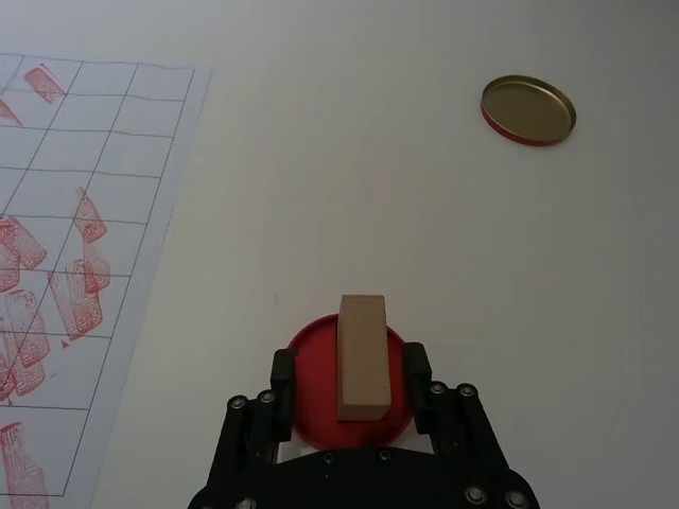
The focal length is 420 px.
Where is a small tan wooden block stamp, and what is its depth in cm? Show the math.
Pixel: (363, 356)
Edges: (364, 295), (364, 421)
Apparent size = 421 - 295 = 126 px
Actual size ≈ 5.0 cm
Distance from the camera = focal length × actual size / apparent size = 420 × 5.0 / 126 = 16.7 cm
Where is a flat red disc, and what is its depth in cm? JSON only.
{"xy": [308, 392], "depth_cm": 17.9}
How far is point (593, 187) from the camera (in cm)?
26.3
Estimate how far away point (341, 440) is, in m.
0.168
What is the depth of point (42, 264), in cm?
21.6
